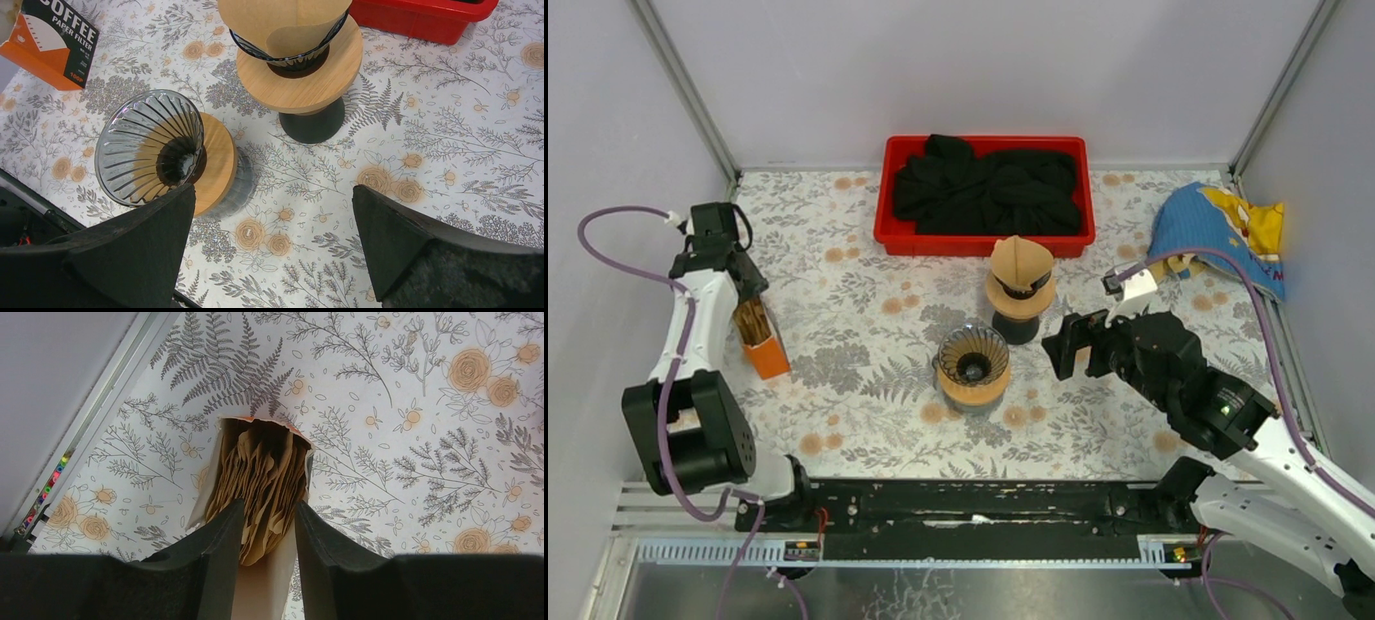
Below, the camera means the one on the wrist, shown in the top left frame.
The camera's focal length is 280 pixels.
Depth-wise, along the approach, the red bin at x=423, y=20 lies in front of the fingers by 0.273 meters.
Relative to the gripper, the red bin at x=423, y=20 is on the right.
